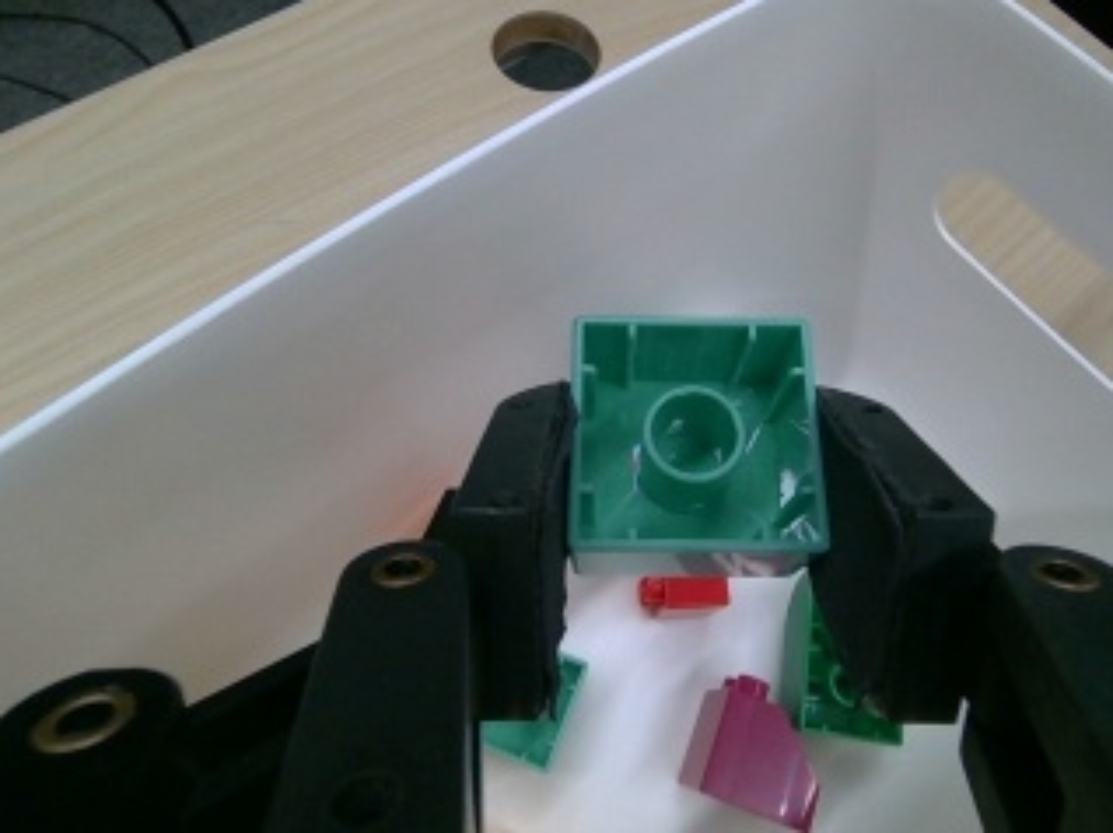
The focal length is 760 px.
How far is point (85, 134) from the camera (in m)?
0.298
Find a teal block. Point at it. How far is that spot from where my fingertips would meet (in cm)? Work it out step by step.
Where the fingertips would meet: pixel (695, 456), depth: about 11.2 cm
Teal block: pixel (694, 460), depth: about 9.7 cm
Ahead = object depth - fingertip depth = 9.7 - 11.2 = -1.5 cm
Right of the fingertips: about -0.2 cm
Down from the fingertips: about 0.0 cm
Straight-line distance = sqrt(ahead^2 + right^2 + down^2) = sqrt((-1.5)^2 + (-0.2)^2 + 0.0^2) = 1.5 cm
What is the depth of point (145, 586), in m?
0.153
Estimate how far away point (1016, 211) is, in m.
0.341
